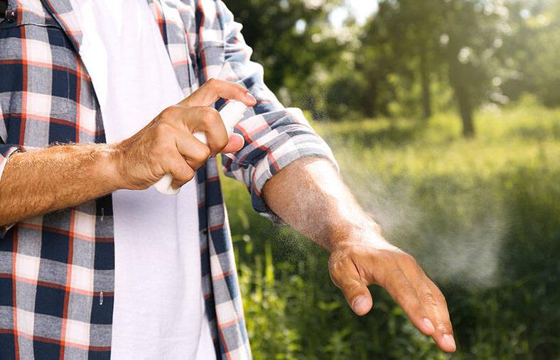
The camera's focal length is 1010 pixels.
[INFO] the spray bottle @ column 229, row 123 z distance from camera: 112.5 cm
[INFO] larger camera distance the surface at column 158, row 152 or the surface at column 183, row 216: The surface at column 183, row 216
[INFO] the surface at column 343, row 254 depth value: 107.4 cm
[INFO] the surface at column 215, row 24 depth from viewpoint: 142.9 cm
